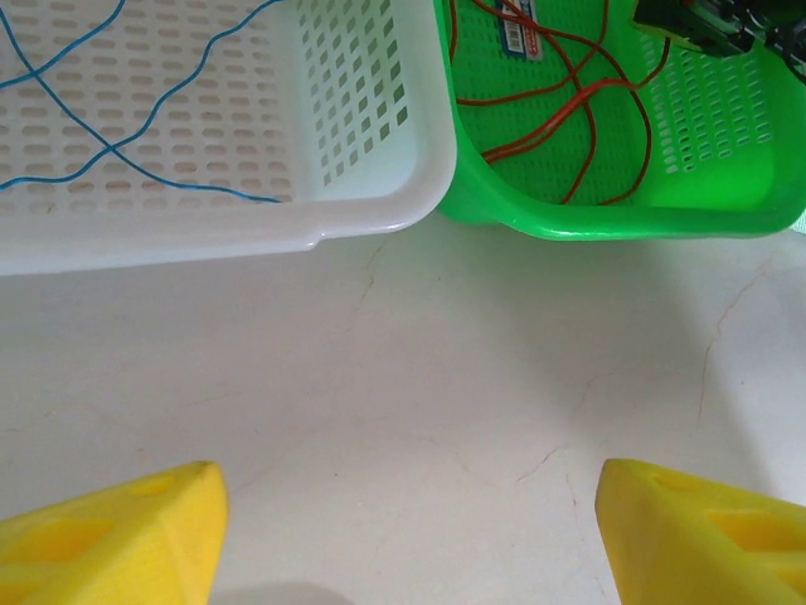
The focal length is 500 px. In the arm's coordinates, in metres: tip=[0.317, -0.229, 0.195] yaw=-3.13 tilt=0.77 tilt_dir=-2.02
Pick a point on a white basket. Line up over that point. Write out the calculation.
White basket: at (379, 214)
Going straight down, the gripper lands at: (276, 443)
Gap right in the image: about 0.018 m
Gap up in the image: about 0.085 m
Image right, in the arm's axes = (cos(yaw), sin(yaw)) = (cos(-3.13), sin(-3.13)) = (-1.000, -0.012)
Image up, in the arm's axes = (-sin(yaw), cos(yaw)) = (0.012, -1.000)
Move = gap right * image right + gap up * image up = 0.018 * (-1.000, -0.012) + 0.085 * (0.012, -1.000) = (-0.017, -0.085) m
Target = tip + move = (0.317, -0.229) + (-0.017, -0.085) = (0.300, -0.314) m
Distance to move = sqrt((-0.017)^2 + (-0.085)^2) = 0.087 m
Lined up to begin with (within 0.02 m)? 0.087 >= 0.02, so no
